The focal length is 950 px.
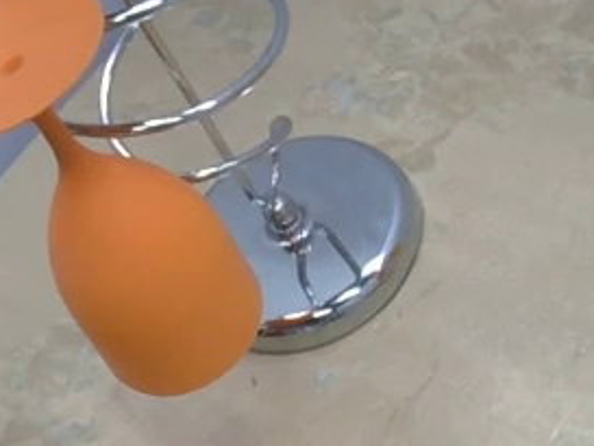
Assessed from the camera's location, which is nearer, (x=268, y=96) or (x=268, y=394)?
(x=268, y=394)

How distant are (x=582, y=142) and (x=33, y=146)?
40.1 cm

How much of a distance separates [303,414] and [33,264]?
0.805ft

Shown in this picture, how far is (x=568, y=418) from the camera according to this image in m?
0.46

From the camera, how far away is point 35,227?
2.200ft

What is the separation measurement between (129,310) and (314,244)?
0.602 feet

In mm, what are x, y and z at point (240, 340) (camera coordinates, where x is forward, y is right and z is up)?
(421, -26, -53)

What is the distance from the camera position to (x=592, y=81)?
580mm

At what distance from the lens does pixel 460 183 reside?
56.8 cm

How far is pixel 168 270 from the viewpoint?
15.16 inches

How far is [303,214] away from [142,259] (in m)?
0.19

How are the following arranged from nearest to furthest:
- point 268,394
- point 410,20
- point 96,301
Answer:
point 96,301
point 268,394
point 410,20

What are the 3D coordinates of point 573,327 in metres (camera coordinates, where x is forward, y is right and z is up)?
(0.486, 0.140, -0.054)

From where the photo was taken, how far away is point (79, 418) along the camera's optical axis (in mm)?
556

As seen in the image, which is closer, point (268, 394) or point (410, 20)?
point (268, 394)

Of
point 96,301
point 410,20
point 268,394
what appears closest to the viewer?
point 96,301

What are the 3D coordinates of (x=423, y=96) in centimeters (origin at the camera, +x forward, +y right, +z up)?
(61.9, 7.9, 7.8)

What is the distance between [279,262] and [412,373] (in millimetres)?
104

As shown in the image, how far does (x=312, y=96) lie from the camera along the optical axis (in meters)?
0.65

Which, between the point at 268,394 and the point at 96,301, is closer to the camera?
the point at 96,301

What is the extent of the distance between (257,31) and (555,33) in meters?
0.22

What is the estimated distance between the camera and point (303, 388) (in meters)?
0.52

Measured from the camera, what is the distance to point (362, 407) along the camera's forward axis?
1.635 feet
